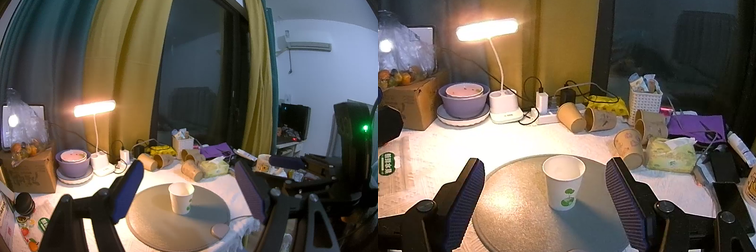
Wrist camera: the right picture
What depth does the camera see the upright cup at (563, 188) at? 34.6 cm
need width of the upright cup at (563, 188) 5.9 cm
